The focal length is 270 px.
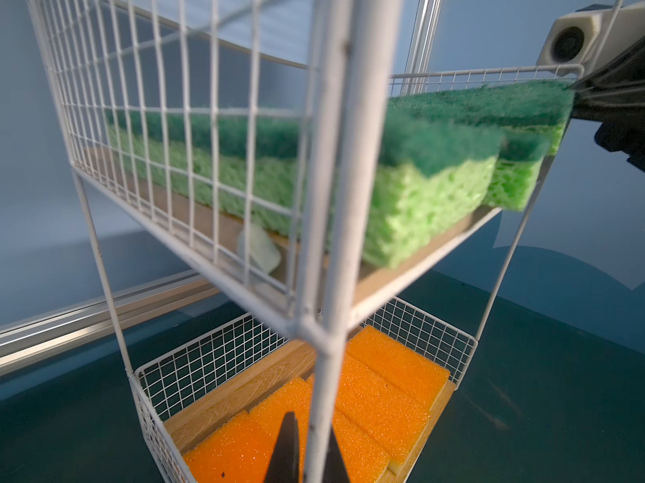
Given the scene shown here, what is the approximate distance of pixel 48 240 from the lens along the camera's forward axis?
0.254 metres

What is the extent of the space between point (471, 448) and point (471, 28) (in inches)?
27.25

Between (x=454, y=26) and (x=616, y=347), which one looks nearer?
(x=616, y=347)

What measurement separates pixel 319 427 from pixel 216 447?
0.716 ft

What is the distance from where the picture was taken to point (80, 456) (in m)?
0.207

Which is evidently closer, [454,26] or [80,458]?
[80,458]

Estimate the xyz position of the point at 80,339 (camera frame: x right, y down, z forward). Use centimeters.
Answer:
(-24.9, 9.4, 25.6)

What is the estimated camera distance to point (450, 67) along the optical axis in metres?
0.621

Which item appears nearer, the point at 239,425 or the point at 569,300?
the point at 239,425

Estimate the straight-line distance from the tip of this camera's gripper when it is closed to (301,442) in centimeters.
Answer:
17.0

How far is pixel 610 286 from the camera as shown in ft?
1.553

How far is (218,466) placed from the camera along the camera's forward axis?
0.662 ft

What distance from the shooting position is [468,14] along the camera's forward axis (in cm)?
59.0

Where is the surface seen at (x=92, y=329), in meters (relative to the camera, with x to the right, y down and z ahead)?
(-0.244, 0.087, 0.266)

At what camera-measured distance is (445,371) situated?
1.069ft

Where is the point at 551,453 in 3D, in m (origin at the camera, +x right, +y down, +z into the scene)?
(0.234, 0.203, 0.285)

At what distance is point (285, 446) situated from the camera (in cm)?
7.1

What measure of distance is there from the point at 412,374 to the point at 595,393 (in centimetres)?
26.1

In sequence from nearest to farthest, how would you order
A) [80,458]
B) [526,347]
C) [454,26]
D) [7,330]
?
1. [80,458]
2. [7,330]
3. [526,347]
4. [454,26]

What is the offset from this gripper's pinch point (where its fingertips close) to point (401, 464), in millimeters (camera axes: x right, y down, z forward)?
(74, 123, 135)

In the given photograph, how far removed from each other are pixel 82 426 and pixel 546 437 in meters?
0.469

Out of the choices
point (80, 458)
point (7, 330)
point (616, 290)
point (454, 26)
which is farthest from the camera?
point (454, 26)

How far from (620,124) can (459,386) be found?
0.919 feet

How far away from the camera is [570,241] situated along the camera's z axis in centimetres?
50.0

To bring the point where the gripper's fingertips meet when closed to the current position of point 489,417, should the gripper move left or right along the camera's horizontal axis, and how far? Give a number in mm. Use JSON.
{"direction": "right", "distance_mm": 192}

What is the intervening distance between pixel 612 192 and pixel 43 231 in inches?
30.26

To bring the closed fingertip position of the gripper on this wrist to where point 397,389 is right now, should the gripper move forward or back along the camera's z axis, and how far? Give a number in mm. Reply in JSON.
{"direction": "forward", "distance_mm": 197}
